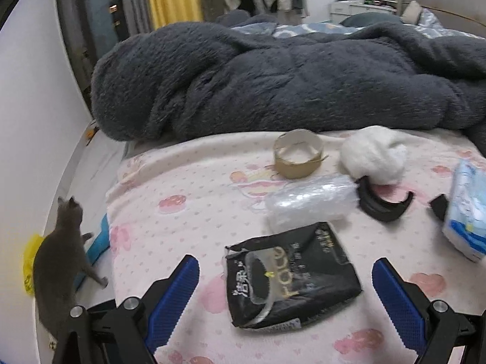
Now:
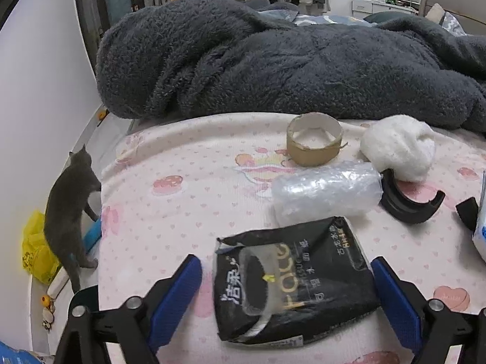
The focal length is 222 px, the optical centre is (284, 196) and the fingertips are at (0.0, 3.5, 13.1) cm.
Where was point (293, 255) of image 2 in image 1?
[287, 255]
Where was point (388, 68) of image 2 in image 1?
[362, 81]
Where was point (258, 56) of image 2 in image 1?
[243, 79]
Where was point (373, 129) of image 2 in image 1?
[349, 140]
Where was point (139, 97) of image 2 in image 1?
[136, 123]
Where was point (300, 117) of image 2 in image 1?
[284, 135]
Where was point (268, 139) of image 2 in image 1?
[257, 156]
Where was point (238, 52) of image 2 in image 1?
[224, 76]
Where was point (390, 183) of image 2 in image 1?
[367, 188]
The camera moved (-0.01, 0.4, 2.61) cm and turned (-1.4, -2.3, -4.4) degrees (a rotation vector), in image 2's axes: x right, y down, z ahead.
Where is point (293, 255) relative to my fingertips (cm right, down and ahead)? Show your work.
Match in image 1: (287, 255)
Lens distortion: small
Without the rotation = (287, 255) rotated by (1.4, 2.3, 4.4) degrees = (292, 250)
Shift in y = 250 - 255 = -5 px, too small to triangulate
Depth ≈ 9.3 cm
Right of the camera = (x - centre x) · depth / focal length = (293 - 284) · 9.3 / 222 = 0.4 cm
Down from the camera = (y - centre y) · depth / focal length = (255 - 196) · 9.3 / 222 = 2.5 cm
Offset = (right, down, depth) - fingertips = (0.4, 2.5, 9.3) - (0.0, 3.5, 13.1) = (0.4, -1.0, -3.8) cm
Between the fingers? no
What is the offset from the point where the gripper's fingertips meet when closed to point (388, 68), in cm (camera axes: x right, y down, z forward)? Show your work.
Match in image 1: (362, 81)
Lens distortion: too large to triangulate
Depth ≈ 18.4 cm
Right of the camera ≈ 10.9 cm
Down from the camera ≈ -13.4 cm
Offset = (right, down, depth) - fingertips = (10.9, -13.4, 18.4) - (0.0, 3.5, 13.1) = (10.9, -16.9, 5.3) cm
Between the fingers? no
